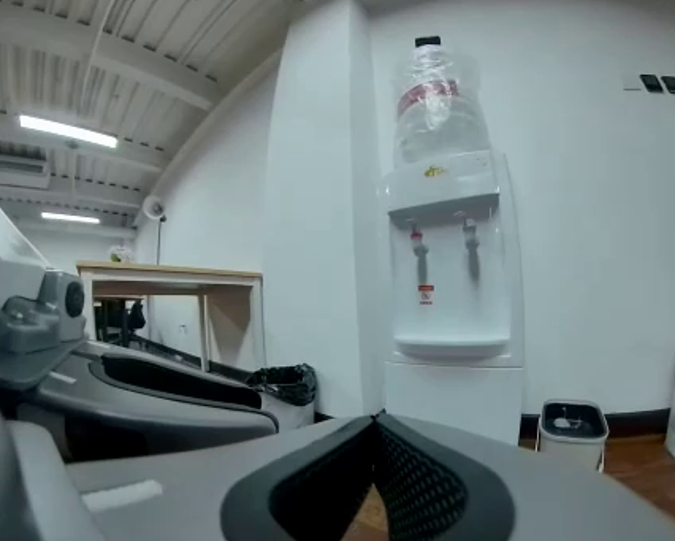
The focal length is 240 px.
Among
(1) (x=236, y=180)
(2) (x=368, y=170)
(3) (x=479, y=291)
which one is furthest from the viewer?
(1) (x=236, y=180)

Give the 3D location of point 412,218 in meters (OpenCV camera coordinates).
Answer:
(0.160, -0.116, 0.498)

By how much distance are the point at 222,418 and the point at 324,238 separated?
0.81 m

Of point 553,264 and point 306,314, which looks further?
point 306,314

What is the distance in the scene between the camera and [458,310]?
43.3 cm

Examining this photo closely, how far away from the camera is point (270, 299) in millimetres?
1029

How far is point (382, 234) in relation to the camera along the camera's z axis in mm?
526

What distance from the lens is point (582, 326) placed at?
1.627 ft

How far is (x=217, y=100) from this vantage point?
7.147 ft

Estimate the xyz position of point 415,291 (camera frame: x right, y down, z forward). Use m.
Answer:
(0.168, 0.043, 0.492)

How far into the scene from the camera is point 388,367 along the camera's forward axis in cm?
47.9

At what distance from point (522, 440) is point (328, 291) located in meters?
0.86

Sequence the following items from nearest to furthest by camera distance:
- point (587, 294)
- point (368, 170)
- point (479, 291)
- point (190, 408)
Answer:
point (190, 408)
point (479, 291)
point (587, 294)
point (368, 170)

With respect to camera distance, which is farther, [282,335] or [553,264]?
[282,335]

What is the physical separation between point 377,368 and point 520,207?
76.9 cm

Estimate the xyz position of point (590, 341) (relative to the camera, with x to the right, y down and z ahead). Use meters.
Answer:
(0.779, 0.203, 0.472)

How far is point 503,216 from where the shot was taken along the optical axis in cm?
38.2

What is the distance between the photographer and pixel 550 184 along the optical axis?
606 mm

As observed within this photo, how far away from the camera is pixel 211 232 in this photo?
195.5 cm

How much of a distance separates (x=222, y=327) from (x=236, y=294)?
1.108 ft

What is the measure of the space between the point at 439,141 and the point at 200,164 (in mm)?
2605

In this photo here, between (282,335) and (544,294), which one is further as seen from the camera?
(282,335)

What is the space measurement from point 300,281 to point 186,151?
2977mm
